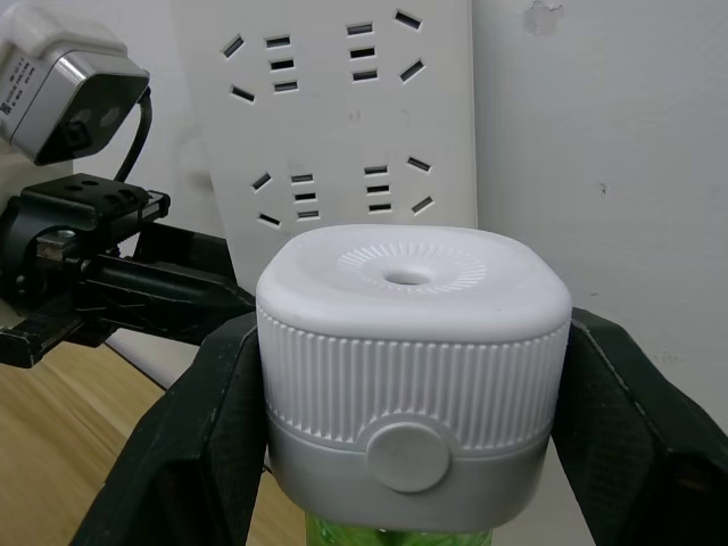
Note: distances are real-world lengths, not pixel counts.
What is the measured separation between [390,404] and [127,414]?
45.1 cm

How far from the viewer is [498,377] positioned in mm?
67

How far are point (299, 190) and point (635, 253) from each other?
114 millimetres

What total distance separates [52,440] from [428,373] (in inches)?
18.59

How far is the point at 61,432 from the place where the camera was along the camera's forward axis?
413 mm

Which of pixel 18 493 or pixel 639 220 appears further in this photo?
pixel 18 493

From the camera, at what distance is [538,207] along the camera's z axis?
162mm

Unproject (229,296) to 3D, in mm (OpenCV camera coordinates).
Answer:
(-44, 8, 145)

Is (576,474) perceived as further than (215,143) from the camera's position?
No

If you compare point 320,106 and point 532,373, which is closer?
point 532,373

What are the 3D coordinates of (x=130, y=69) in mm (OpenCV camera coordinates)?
(-78, -67, 147)

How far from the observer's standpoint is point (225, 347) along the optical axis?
7.5 centimetres

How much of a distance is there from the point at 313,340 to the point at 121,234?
12.6 centimetres

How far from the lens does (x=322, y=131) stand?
13.1cm

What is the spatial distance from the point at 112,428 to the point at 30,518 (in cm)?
8.7

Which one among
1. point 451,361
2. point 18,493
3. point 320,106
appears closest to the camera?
point 451,361

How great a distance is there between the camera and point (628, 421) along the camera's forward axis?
63 millimetres

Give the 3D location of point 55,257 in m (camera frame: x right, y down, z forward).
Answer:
(-0.100, -0.005, 0.142)

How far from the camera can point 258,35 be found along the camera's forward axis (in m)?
0.120

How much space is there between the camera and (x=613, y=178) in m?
0.145

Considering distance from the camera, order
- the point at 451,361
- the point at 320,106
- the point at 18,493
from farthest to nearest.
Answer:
1. the point at 18,493
2. the point at 320,106
3. the point at 451,361

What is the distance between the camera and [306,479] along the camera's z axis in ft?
0.250

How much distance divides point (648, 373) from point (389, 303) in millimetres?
41
